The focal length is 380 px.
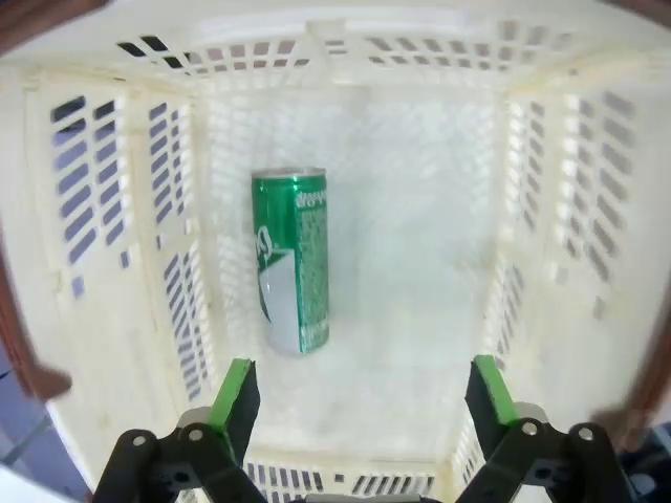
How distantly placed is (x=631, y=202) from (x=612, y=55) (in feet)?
0.18

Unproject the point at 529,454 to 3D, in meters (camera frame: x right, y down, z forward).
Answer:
(0.050, 0.050, 0.080)

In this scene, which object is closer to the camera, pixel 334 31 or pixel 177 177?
pixel 334 31

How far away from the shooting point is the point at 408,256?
0.945 feet

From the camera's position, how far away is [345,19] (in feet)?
0.37

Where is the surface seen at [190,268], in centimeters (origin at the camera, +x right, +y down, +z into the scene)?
(-11.0, 0.8, 27.7)

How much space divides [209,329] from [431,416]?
22.1cm

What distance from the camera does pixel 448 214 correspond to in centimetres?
27.4

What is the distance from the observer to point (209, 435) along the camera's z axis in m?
0.09

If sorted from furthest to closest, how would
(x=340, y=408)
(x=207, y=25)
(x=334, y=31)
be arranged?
(x=340, y=408)
(x=334, y=31)
(x=207, y=25)

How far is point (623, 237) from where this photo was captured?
11.3 centimetres

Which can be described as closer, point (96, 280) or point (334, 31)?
point (334, 31)

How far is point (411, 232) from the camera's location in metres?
0.28

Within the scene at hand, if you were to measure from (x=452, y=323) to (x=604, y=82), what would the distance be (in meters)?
0.23

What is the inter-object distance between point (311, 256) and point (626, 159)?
191 mm

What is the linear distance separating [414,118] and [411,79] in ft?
0.12

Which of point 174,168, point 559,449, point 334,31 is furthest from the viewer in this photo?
point 174,168

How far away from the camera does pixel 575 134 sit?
149 mm

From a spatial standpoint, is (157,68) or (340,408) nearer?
(157,68)

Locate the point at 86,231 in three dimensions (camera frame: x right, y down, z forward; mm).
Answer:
(-121, -13, 158)

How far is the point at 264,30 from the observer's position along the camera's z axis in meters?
0.12

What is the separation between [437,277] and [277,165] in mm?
150

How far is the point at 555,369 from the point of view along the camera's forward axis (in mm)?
162
